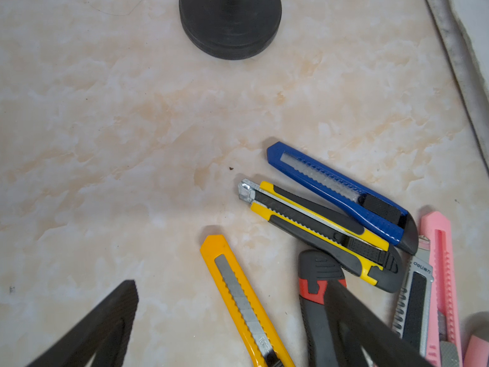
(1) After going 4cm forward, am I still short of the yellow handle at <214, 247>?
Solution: yes
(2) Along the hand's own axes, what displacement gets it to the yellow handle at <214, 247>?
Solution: Go 15mm left, 46mm down and 73mm forward.
